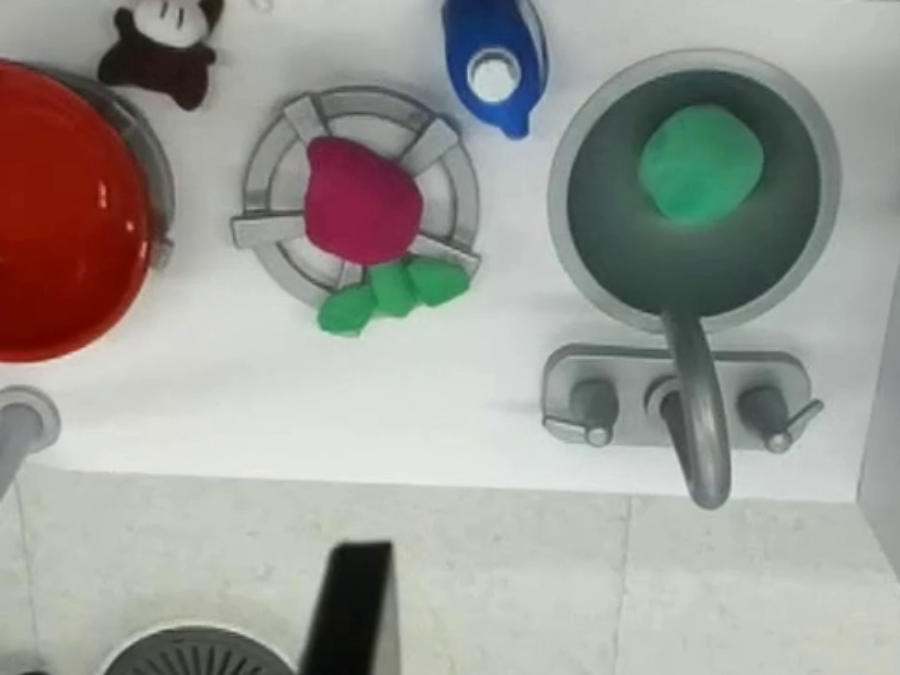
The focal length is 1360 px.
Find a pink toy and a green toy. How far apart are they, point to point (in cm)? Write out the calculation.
Pink toy: at (359, 202), depth ≈ 69.9 cm
Green toy: at (705, 163), depth ≈ 72.8 cm
Difference across the image ≈ 18.4 cm
Depth difference = 72.8 - 69.9 = 2.9 cm
Total distance = √(difference across the image² + depth difference²) = √(18.4² + 2.9²) = 18.6 cm
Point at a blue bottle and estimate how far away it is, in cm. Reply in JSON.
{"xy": [496, 54], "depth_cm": 66.5}
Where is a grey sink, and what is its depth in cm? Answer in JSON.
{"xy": [573, 252], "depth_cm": 76.2}
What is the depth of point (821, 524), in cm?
127.2
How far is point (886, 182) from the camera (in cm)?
74.7
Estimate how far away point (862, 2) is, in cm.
70.9
